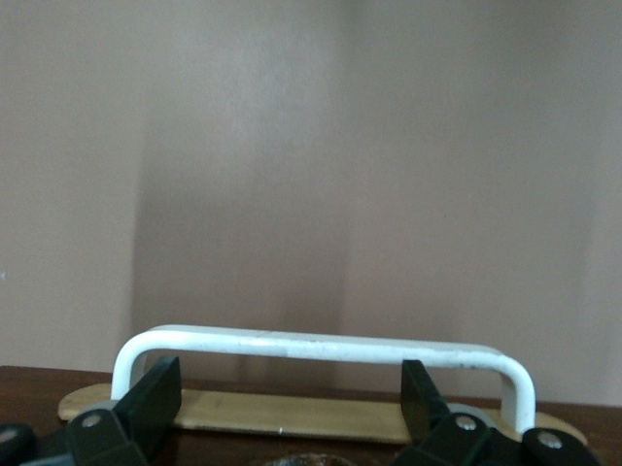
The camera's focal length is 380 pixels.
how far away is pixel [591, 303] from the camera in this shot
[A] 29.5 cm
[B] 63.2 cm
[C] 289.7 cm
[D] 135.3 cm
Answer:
[A]
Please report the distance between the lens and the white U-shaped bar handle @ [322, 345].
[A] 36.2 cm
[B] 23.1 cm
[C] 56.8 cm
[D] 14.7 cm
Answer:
[D]
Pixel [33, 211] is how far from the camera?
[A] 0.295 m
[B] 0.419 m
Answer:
[A]
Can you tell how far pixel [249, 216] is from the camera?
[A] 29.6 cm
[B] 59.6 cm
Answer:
[A]
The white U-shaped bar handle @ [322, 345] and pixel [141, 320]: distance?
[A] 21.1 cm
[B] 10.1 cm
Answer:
[A]
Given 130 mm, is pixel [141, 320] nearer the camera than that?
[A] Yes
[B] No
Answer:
[B]
